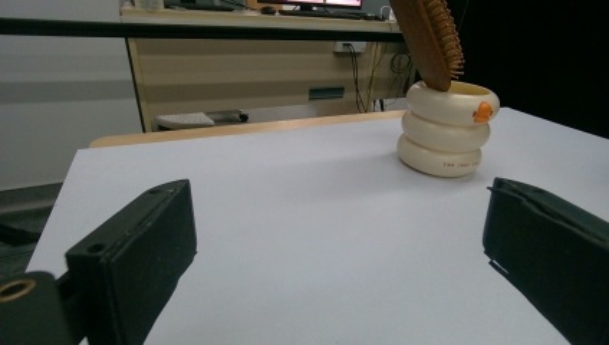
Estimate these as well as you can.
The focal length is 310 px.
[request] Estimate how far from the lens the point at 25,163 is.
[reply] Roughly 122.6 centimetres from the viewpoint.
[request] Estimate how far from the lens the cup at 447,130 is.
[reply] Roughly 34.5 centimetres from the viewpoint.
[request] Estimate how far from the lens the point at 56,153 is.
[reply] Roughly 125.3 centimetres from the viewpoint.
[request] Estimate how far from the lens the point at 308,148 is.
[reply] Roughly 42.6 centimetres from the viewpoint.
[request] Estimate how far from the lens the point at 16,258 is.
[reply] Roughly 101.7 centimetres from the viewpoint.
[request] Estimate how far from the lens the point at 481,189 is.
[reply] Roughly 36.0 centimetres from the viewpoint.
